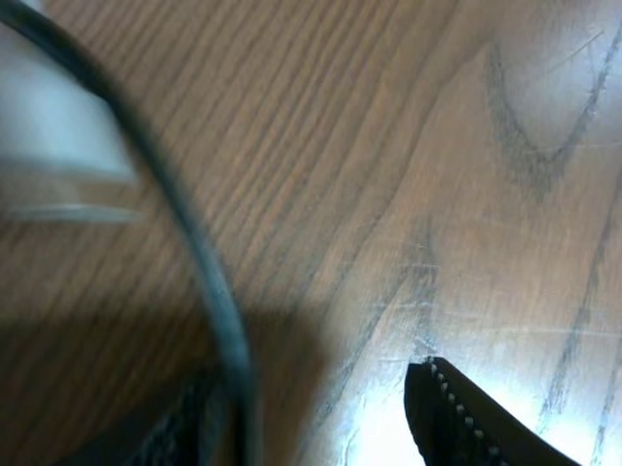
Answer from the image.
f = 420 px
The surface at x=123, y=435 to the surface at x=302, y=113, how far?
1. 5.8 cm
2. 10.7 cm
2
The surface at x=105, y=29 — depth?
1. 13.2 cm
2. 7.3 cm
1
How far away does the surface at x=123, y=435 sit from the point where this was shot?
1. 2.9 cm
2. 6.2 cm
2
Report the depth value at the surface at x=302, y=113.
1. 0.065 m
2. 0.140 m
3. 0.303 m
2
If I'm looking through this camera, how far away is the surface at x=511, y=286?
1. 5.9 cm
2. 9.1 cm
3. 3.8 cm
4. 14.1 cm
4
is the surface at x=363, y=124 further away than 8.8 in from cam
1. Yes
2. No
2
